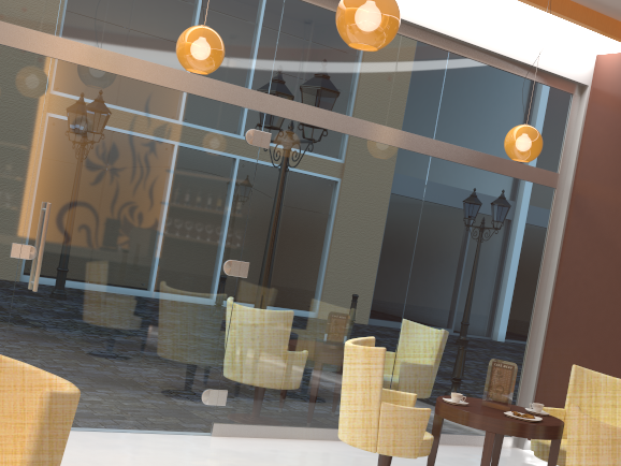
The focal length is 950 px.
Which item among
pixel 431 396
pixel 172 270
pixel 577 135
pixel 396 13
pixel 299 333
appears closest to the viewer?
pixel 396 13

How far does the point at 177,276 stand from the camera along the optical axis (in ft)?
23.0

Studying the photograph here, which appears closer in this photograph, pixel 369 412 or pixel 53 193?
pixel 369 412

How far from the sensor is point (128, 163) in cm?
676

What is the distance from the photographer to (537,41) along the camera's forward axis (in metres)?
8.58

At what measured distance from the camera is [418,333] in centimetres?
824

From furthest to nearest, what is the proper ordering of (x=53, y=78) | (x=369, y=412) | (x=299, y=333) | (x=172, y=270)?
(x=299, y=333) → (x=172, y=270) → (x=53, y=78) → (x=369, y=412)

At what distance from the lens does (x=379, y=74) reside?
308 inches

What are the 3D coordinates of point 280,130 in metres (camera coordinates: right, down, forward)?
(-0.22, -0.78, 7.37)

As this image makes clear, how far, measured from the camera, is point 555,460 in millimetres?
6245

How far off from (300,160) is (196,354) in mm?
1708

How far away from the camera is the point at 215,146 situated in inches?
279

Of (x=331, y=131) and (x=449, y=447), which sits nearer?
(x=331, y=131)

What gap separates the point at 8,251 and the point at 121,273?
803 mm

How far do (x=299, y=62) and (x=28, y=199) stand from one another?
232 cm

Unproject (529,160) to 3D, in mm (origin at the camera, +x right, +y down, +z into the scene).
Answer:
(1697, -561, 7381)

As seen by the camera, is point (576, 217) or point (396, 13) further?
point (576, 217)

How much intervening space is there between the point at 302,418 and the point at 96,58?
321cm

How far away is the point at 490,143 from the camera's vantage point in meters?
8.50

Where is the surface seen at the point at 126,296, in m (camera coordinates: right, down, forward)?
(-1.31, 0.46, 6.82)

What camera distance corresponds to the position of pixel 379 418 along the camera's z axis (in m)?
5.90

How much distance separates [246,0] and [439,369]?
358 centimetres

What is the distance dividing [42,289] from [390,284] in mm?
2927
